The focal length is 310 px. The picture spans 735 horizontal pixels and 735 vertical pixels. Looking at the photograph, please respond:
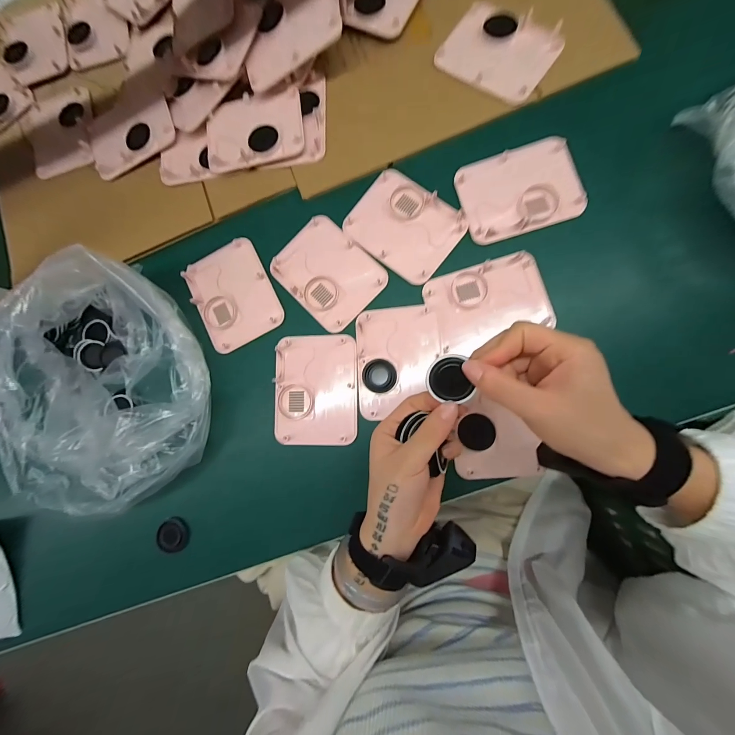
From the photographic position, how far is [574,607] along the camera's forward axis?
26.8 centimetres

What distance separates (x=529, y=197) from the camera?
13.93 inches

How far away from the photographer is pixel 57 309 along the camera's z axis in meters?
0.336

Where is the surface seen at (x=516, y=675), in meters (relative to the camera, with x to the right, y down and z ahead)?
(0.107, 0.221, 0.225)

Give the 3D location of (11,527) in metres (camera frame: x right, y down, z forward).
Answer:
(-0.459, 0.206, 0.403)

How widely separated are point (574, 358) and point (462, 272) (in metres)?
0.189

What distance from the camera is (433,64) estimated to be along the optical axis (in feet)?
1.259

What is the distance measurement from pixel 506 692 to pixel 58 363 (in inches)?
21.39

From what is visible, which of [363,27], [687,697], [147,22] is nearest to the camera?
[687,697]

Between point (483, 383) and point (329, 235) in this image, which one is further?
point (329, 235)

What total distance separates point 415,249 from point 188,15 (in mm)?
435

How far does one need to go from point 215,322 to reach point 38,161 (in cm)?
38.7

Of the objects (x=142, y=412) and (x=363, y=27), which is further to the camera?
(x=363, y=27)

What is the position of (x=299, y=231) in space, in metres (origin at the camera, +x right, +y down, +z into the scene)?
(-0.083, -0.167, 0.384)

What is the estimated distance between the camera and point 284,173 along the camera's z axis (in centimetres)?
39.7

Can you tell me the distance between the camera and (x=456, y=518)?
446 millimetres

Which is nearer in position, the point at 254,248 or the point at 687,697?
the point at 687,697

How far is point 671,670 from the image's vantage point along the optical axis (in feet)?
0.741

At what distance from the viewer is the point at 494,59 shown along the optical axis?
0.369 m

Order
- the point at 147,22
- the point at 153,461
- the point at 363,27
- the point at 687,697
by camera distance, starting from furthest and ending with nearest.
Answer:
1. the point at 147,22
2. the point at 363,27
3. the point at 153,461
4. the point at 687,697

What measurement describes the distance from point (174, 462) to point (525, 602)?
0.384 m

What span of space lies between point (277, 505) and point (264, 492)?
0.133ft

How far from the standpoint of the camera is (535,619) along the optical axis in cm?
27.4
